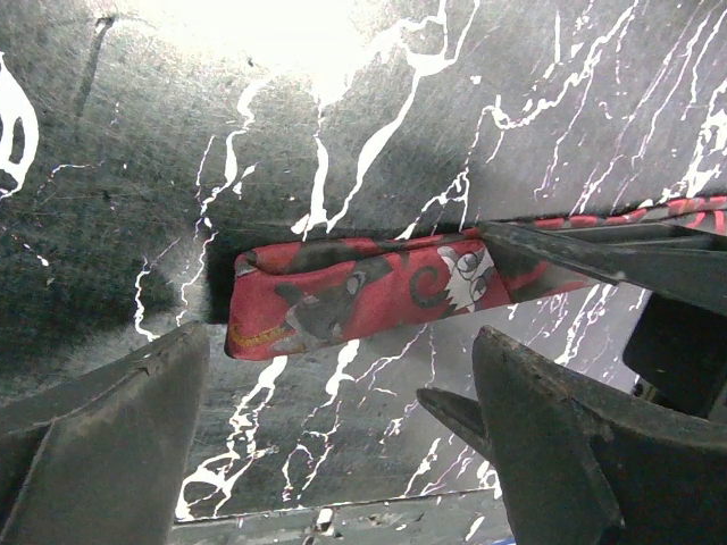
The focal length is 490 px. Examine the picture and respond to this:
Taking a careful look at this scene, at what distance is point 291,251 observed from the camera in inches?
6.46

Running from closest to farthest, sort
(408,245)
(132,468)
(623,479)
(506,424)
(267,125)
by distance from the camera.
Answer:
(623,479)
(132,468)
(506,424)
(267,125)
(408,245)

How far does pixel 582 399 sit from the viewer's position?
8.9 centimetres

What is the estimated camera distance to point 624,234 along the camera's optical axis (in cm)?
19.6

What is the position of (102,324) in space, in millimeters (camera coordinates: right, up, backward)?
(-79, -16, -145)

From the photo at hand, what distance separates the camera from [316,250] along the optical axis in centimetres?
16.9

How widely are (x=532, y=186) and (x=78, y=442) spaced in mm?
201

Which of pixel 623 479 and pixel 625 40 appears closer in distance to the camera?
pixel 623 479

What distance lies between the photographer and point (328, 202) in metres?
0.17

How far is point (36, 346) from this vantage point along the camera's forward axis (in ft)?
0.45

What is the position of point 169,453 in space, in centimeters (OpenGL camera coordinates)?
(-4.7, -4.4, -11.6)

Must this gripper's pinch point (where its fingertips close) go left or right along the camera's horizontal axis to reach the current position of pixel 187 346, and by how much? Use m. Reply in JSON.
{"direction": "left", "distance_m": 0.039}

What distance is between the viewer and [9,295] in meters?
0.13

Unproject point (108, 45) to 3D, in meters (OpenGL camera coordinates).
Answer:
(-0.062, 0.055, -0.116)

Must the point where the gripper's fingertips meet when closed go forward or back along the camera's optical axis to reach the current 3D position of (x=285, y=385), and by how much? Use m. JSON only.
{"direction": "forward", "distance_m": 0.048}

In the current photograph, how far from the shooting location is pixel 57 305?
13.6 centimetres

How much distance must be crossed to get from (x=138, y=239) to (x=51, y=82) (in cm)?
4.5

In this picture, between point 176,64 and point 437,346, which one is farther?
point 437,346

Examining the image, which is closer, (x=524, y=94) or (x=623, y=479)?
(x=623, y=479)

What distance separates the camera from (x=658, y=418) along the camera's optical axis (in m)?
0.08

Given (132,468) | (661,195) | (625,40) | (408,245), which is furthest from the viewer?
(661,195)

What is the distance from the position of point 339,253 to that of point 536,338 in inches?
6.46

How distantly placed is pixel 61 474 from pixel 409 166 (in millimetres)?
144

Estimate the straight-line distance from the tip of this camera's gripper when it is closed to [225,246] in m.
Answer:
0.05

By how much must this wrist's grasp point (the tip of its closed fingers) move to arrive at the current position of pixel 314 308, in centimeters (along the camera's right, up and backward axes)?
(-0.9, 0.7, -1.3)

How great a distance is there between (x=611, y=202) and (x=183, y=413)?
9.35 inches
